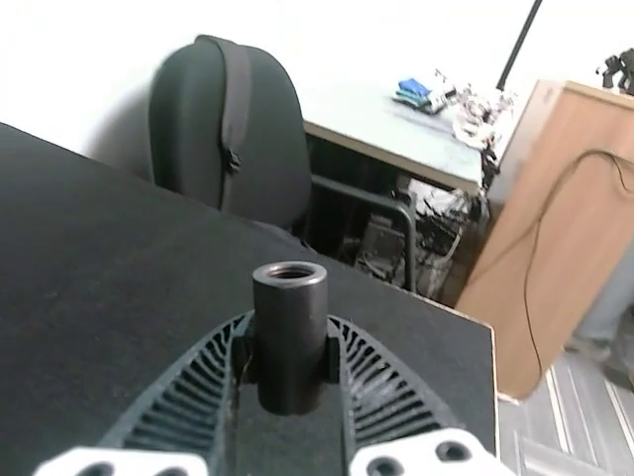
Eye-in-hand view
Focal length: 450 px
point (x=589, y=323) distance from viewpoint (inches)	60.6
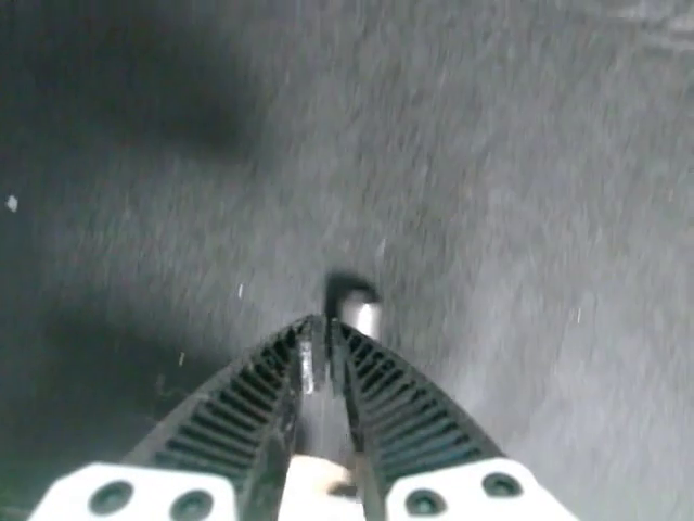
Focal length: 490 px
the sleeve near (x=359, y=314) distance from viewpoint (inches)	7.8
